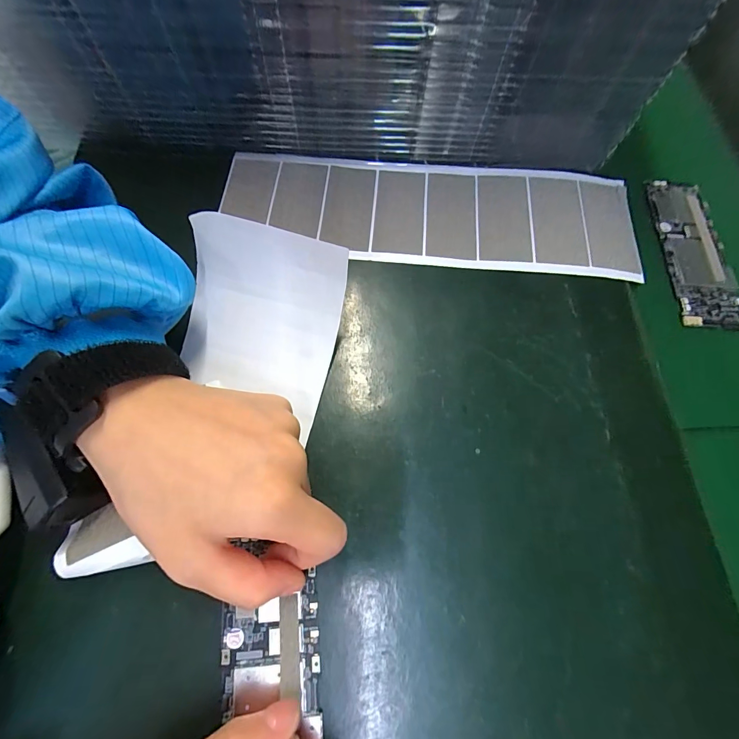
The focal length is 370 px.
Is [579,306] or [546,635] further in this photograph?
[579,306]

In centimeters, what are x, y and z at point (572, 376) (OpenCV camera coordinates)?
(12.2, 0.4, 23.2)

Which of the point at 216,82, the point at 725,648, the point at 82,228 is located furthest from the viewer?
the point at 216,82

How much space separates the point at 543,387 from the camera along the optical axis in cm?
22.9

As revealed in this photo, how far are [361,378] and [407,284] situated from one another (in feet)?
0.239

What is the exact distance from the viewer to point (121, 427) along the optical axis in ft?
0.483

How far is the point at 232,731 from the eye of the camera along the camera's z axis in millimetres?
148

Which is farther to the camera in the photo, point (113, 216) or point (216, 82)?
point (216, 82)

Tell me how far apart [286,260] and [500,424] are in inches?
6.04

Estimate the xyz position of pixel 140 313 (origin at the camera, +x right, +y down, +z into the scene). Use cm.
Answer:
(-11.9, -2.9, 18.7)

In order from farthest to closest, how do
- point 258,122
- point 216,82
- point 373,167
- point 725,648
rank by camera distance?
point 373,167 → point 258,122 → point 216,82 → point 725,648

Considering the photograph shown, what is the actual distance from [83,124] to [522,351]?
346 millimetres

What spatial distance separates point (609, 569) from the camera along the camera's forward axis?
19.9 cm

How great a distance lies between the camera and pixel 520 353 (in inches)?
9.31

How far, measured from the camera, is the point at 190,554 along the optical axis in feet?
0.478

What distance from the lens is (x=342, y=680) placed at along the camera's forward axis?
17.8 centimetres

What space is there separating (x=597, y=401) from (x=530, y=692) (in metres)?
0.149

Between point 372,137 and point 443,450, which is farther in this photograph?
point 372,137

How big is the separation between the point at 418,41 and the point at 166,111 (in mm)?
172

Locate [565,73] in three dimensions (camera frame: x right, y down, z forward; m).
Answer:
(0.116, -0.176, 0.221)

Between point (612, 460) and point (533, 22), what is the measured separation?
0.238 metres

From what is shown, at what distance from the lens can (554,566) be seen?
7.76 inches

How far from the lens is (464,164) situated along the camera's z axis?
274mm
